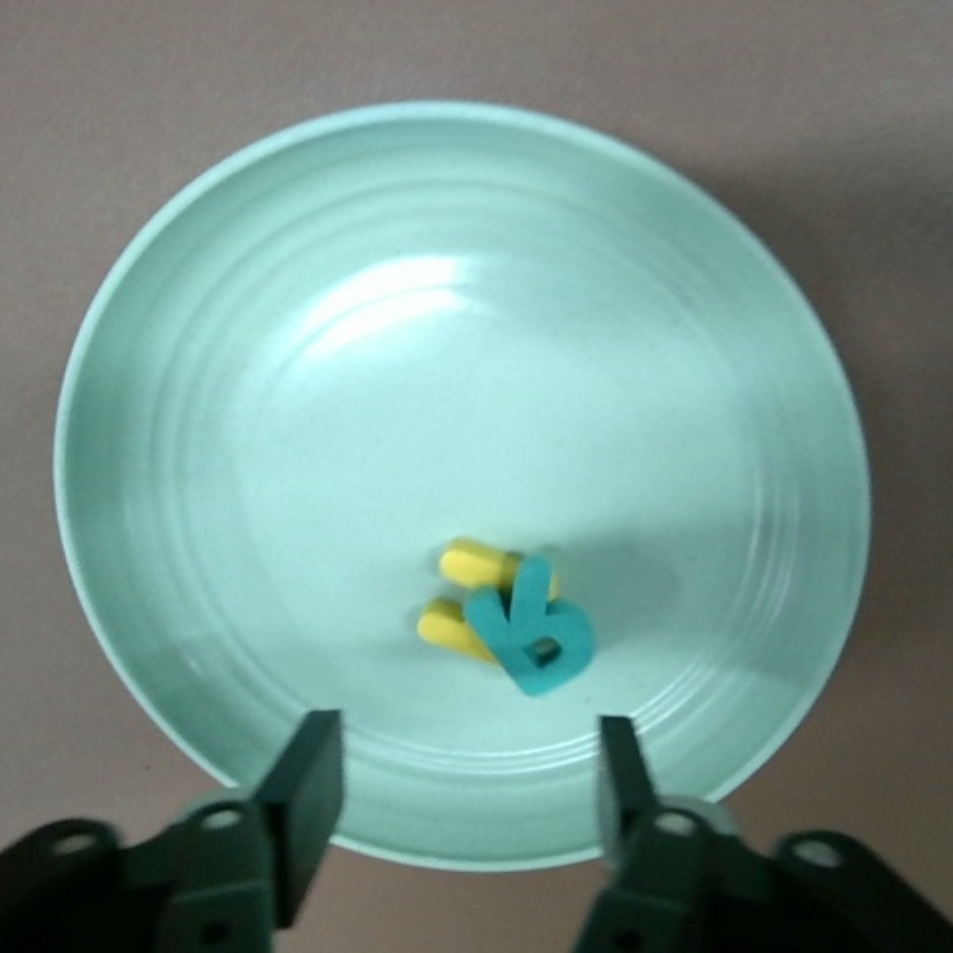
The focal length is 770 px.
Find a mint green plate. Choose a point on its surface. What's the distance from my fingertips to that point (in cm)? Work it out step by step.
Where the fingertips would meet: at (468, 776), depth ≈ 16.4 cm
Mint green plate: at (173, 257), depth ≈ 17.8 cm
Ahead = object depth − fingertip depth = 17.8 − 16.4 = 1.4 cm
Right of the fingertips ≈ -6.9 cm
Down from the fingertips ≈ -11.5 cm
Total distance = √(ahead² + right² + down²) = √(1.4² + (-6.9)² + (-11.5)²) = 13.5 cm
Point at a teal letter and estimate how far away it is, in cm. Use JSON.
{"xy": [533, 632], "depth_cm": 20.6}
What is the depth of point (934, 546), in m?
0.204
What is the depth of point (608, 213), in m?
0.172
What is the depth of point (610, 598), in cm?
21.3
